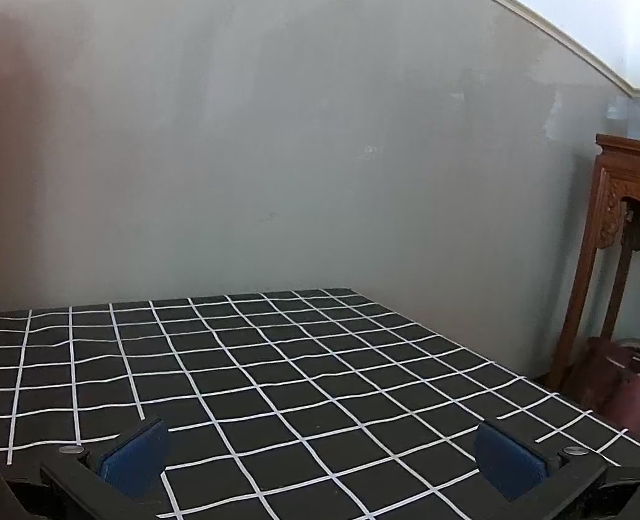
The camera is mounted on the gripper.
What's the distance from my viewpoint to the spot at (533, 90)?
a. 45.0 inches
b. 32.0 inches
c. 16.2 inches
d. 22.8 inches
b
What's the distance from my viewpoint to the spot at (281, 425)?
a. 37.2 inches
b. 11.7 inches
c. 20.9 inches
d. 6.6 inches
b
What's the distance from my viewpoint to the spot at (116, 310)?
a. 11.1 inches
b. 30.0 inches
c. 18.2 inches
c
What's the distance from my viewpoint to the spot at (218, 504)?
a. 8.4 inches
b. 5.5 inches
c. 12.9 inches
a
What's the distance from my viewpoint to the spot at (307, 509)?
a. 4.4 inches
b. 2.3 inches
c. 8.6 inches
c
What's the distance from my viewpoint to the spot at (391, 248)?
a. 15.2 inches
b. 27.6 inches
b
